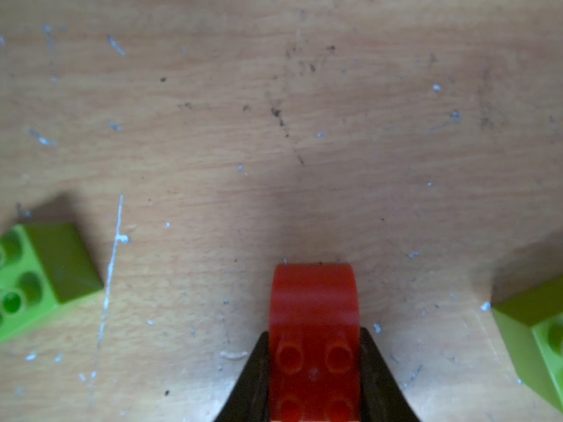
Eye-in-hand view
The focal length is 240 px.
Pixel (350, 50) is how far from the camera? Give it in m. 0.102 m
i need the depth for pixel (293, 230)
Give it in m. 0.102 m
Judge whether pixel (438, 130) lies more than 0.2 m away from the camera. no
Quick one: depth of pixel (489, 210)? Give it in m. 0.092 m
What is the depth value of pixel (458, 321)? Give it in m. 0.093 m
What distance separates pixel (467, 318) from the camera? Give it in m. 0.092 m
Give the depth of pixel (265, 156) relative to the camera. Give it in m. 0.105 m
